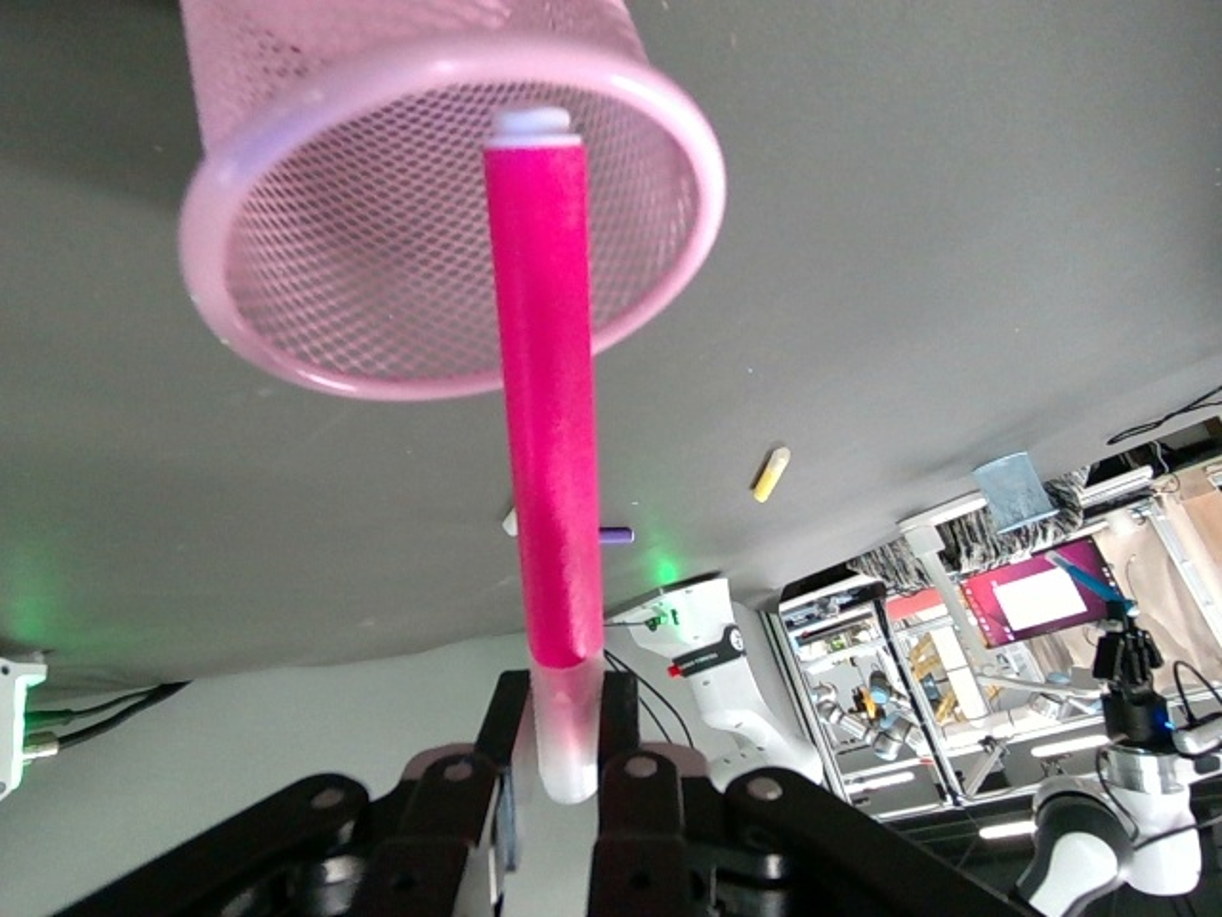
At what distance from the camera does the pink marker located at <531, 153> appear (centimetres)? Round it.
It's roughly 10 cm from the lens.
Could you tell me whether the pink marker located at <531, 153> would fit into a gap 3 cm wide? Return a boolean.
true
